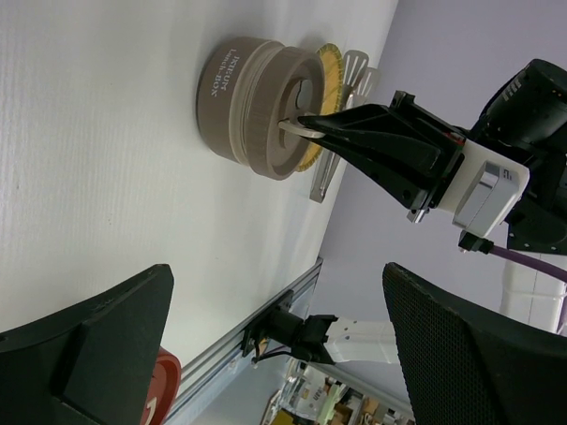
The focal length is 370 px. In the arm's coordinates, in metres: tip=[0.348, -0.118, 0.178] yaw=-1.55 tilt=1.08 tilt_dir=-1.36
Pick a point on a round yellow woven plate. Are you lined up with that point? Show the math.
Round yellow woven plate: pixel (330, 55)
Where the gripper would land, going straight down: (29, 173)
Error right in the picture ≈ 0.413 m
Error up in the picture ≈ -0.034 m, after correcting for the viewing angle (in raw pixels, the point is above the landing spot)
Picture right, in the arm's axes = (cos(yaw), sin(yaw)) = (cos(-1.55), sin(-1.55)) = (0.021, -1.000)
Picture up, in the arm's axes = (-sin(yaw), cos(yaw)) = (1.000, 0.021)
Move = error right · picture right + error up · picture up = 0.413 · (0.021, -1.000) + (-0.034) · (1.000, 0.021) = (-0.025, -0.414) m
Target = tip + move = (0.348, -0.118) + (-0.025, -0.414) = (0.323, -0.532) m
Length of the move = √((-0.025)² + (-0.414)²) = 0.415 m
Lined up (within 0.02 m)? 0.415 ≥ 0.02, so no
